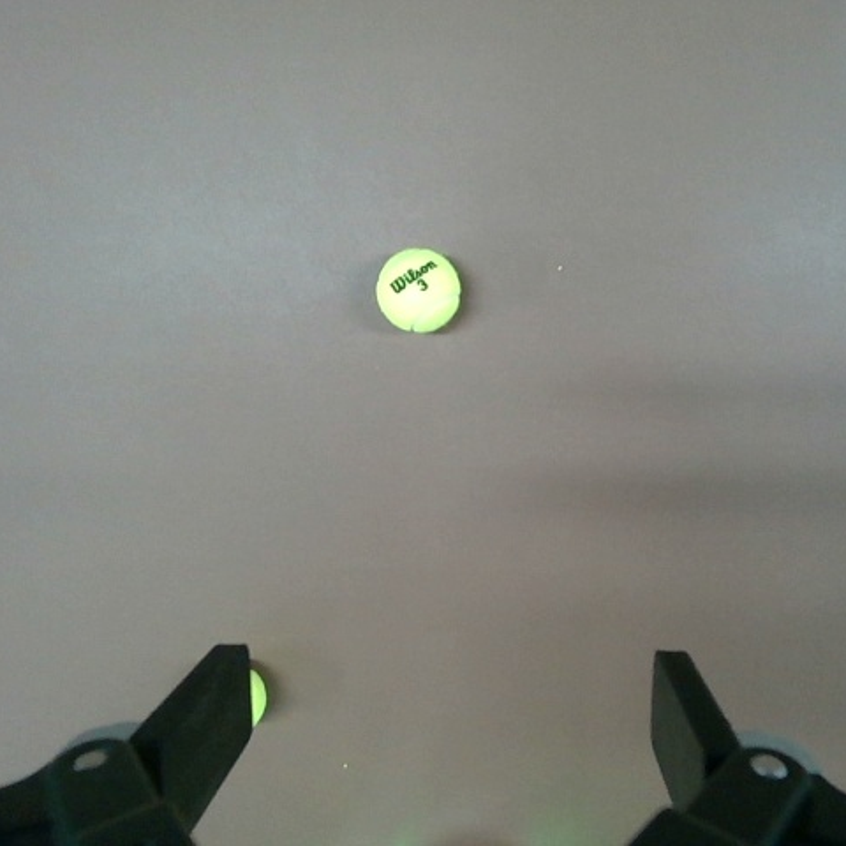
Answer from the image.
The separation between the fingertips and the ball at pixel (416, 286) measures 42 cm.
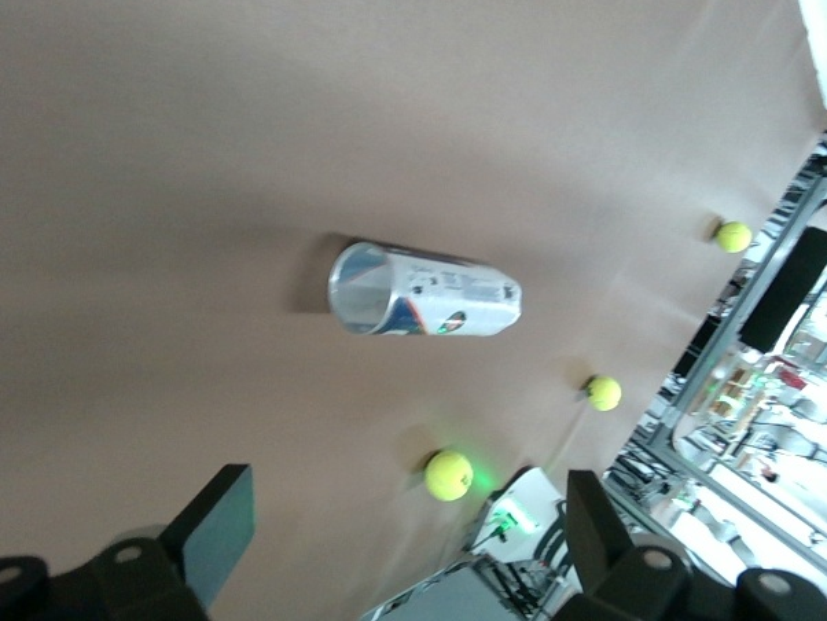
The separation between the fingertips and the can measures 27 cm.
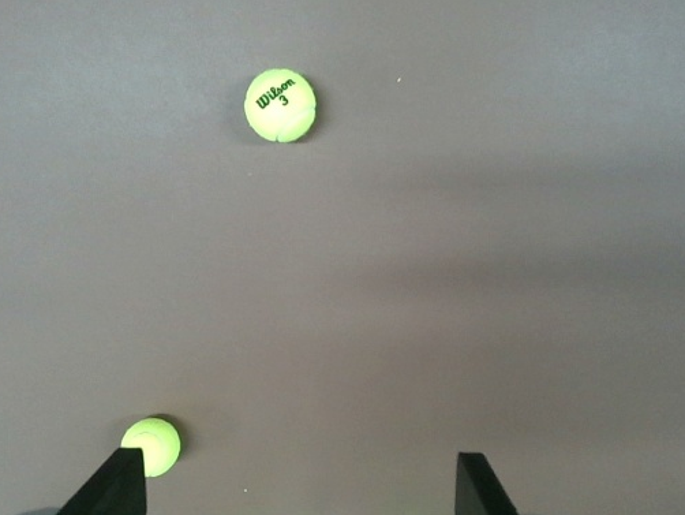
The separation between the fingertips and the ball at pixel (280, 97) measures 40 cm.
